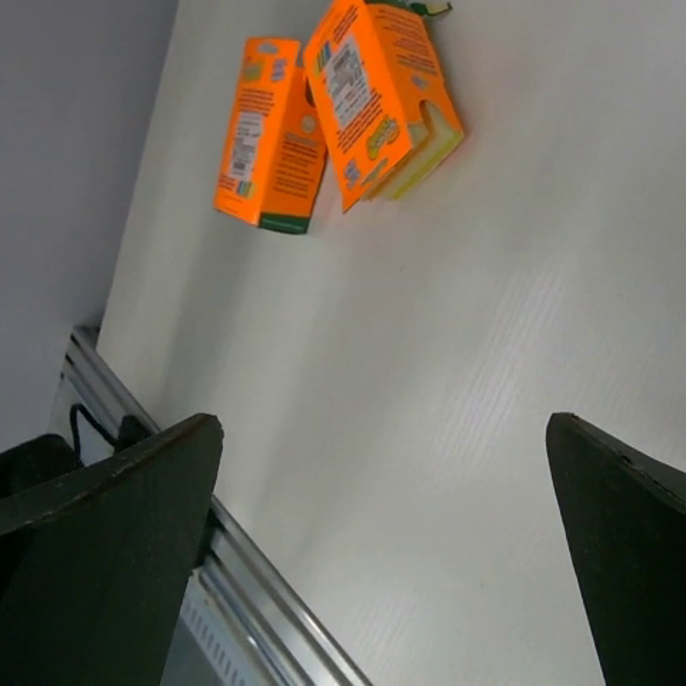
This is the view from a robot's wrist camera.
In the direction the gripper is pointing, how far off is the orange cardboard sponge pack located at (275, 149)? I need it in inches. 11.0 inches
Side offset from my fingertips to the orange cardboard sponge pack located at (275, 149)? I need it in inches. Left by 3.1 inches
